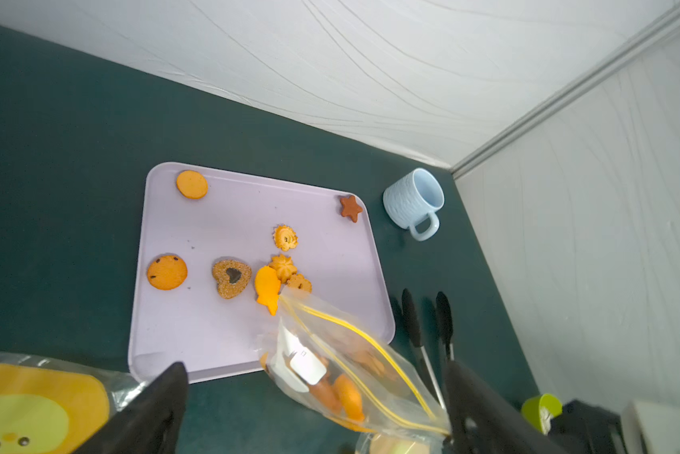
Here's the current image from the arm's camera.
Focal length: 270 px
Input: Is the pixel column number of the plain round @ <192, 184> lower than that of the image's centre column?
Output: yes
Input: If the brown star @ <350, 208> started tipping sideways toward the chip round @ <166, 273>, which side of the brown star @ <350, 208>, right or left as the camera sees it, would need a brace?
Output: left
Input: Suppose the picture is drawn on a screen starting at its bottom row. Which shows up first, the plain round @ <192, 184> or the chip round @ <166, 273>?
Output: the chip round
Input: If the brown star @ <350, 208> and the chip round @ <166, 273> swapped places, would the brown star @ <350, 208> look bigger to the camera afterward?
Output: yes
Input: Are both of these false from the camera's view: 'the plain round @ <192, 184> is left of the gripper' and 'the gripper is right of the plain round @ <192, 184>'?
Output: no
